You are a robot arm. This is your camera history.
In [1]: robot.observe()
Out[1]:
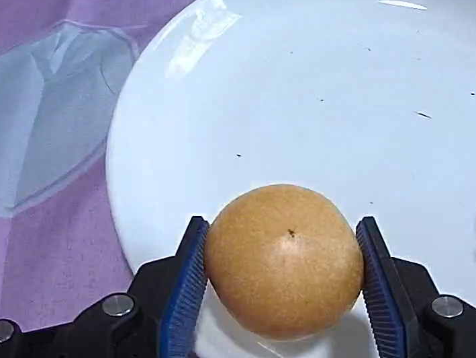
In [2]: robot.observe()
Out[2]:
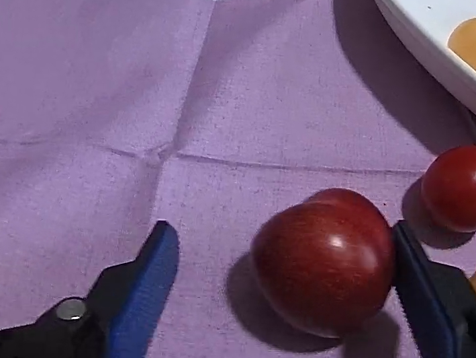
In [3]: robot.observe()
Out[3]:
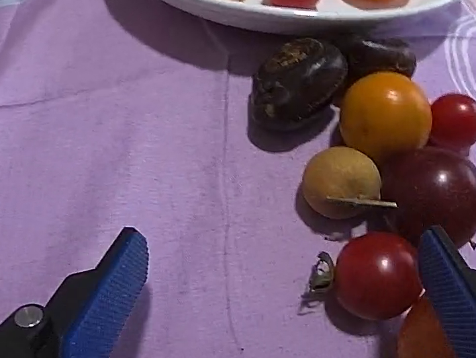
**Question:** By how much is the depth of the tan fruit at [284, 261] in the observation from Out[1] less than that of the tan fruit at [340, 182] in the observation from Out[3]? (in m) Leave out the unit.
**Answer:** 0.048

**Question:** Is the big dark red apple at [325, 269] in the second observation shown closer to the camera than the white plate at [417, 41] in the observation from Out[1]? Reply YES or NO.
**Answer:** YES

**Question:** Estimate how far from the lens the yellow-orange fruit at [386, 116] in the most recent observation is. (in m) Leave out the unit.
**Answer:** 0.153

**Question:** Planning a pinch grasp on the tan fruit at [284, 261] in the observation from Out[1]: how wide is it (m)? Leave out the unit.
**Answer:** 0.039

